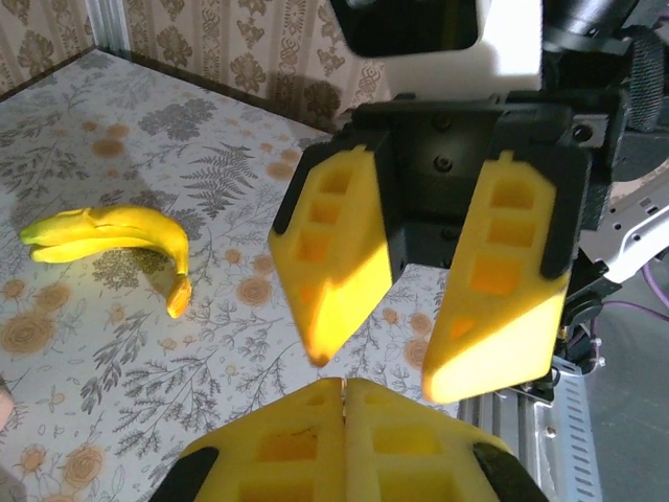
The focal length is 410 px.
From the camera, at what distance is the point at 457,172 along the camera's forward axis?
141 mm

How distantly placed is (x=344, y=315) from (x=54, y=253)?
0.422m

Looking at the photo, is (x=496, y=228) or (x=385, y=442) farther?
(x=496, y=228)

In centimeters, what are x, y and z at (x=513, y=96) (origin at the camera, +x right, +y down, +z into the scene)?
(5.6, -5.0, 12.9)

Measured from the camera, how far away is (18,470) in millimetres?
318

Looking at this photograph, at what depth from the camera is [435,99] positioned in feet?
0.484

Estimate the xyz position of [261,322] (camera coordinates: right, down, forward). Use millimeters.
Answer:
(-83, 78, 446)

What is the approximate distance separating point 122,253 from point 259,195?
0.191 m

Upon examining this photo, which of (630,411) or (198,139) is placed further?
(198,139)

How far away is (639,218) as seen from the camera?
360 mm

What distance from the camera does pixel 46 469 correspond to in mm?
323

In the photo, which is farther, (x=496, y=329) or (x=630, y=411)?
(x=630, y=411)

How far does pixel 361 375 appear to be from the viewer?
17.03 inches

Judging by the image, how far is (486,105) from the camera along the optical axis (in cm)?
12.7

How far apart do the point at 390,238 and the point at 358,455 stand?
97 millimetres

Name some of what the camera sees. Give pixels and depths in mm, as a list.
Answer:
- yellow banana (115, 232): 422 mm

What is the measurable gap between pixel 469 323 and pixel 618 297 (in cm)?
63.4

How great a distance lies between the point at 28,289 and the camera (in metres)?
0.410
